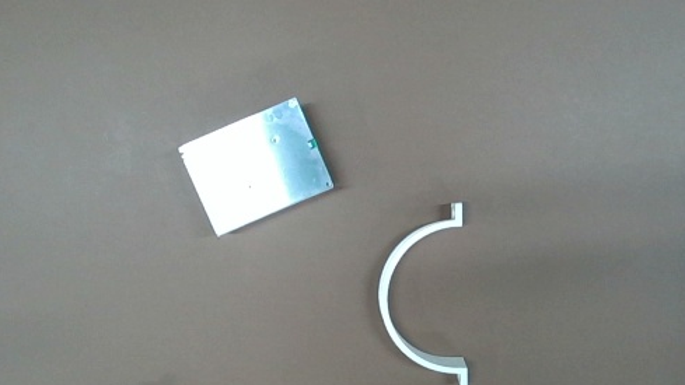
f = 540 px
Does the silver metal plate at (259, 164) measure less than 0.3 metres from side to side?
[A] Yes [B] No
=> A
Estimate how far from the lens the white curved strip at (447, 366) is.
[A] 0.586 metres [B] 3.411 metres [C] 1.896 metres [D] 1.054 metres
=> A
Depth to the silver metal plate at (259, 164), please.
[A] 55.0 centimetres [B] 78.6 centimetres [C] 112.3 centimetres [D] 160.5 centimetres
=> A
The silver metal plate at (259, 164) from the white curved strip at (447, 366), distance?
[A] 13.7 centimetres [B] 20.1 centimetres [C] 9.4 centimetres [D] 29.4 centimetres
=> D
